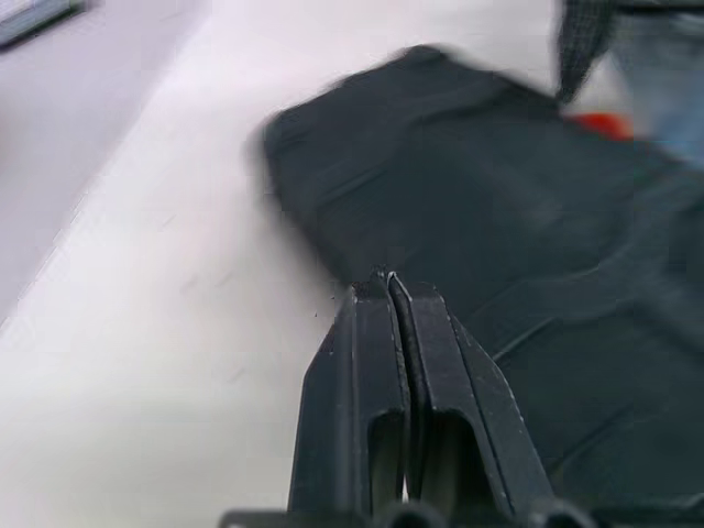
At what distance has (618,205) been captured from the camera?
0.546ft

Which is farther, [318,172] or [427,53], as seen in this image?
[427,53]

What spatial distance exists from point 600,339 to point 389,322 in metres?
0.096

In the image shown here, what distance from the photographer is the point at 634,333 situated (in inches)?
5.32

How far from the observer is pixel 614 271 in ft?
0.490

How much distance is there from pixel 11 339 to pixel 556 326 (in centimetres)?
26.5

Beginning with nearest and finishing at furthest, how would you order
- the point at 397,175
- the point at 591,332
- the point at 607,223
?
the point at 591,332 → the point at 607,223 → the point at 397,175

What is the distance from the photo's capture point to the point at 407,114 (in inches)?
8.50

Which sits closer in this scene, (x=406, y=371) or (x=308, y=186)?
(x=406, y=371)

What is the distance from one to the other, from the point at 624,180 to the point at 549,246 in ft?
0.168

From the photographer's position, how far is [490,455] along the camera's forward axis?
0.055 m

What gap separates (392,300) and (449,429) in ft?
0.081

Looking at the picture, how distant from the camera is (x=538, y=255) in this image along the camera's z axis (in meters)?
0.154

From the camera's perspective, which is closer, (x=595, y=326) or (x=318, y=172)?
(x=595, y=326)

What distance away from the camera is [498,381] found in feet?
0.211

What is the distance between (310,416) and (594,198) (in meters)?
0.154

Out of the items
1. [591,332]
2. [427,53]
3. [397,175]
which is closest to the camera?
[591,332]

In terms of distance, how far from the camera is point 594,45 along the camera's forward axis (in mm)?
209

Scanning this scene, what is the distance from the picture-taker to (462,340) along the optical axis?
0.070 m

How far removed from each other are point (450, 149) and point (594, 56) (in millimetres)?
90

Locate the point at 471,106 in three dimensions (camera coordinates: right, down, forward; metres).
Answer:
(0.060, -0.080, 0.219)

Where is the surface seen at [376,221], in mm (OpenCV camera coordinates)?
(10, -18, 181)

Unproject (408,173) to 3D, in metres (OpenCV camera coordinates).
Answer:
(0.024, -0.040, 0.191)
